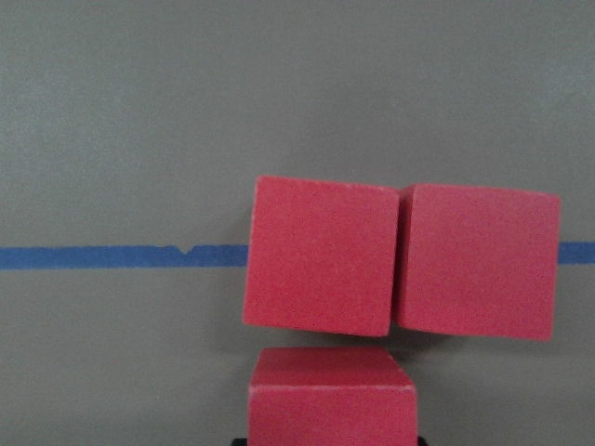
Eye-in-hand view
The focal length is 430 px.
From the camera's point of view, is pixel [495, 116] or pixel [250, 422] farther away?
pixel [495, 116]
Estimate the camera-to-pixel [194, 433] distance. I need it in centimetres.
19.2
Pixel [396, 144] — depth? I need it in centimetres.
20.0
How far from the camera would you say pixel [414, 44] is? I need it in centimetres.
20.2
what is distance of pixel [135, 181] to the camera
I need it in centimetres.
19.7
